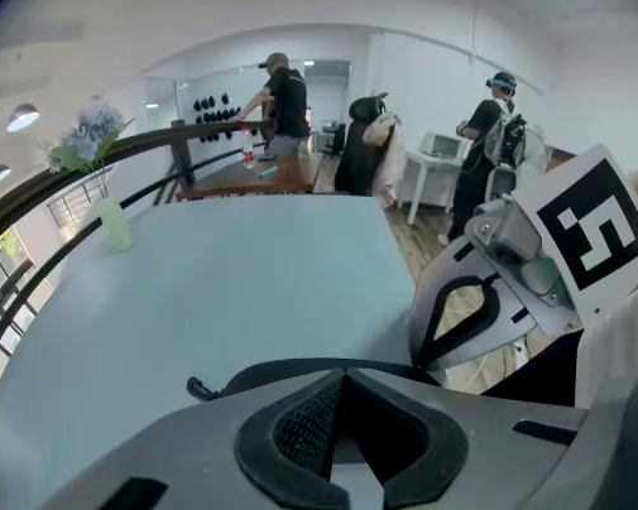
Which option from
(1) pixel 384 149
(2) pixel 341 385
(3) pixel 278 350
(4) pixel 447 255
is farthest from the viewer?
(1) pixel 384 149

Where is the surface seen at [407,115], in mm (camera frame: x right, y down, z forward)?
(998, -1703, 1895)

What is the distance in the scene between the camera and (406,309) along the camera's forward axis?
0.678 ft

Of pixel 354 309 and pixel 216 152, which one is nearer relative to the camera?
pixel 354 309

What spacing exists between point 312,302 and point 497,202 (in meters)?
0.20

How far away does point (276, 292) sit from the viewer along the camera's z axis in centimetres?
23.7

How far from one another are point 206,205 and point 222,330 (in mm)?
440

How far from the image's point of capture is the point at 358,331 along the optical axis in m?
0.19

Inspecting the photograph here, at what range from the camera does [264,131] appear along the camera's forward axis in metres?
1.95

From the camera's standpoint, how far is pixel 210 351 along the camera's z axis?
0.17m

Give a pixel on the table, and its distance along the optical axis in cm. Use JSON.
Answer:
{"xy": [234, 179], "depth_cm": 81.7}

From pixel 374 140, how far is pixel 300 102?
1.10 meters

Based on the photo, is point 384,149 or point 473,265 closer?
point 473,265

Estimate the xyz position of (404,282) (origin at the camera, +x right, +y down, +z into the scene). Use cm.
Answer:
(11.8, 3.6, 24.4)

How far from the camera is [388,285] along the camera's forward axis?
9.43 inches

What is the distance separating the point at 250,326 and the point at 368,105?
1208 millimetres

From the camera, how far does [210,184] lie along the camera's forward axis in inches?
31.23

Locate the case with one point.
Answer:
(262, 373)

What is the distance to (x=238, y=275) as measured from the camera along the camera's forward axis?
26.4 centimetres
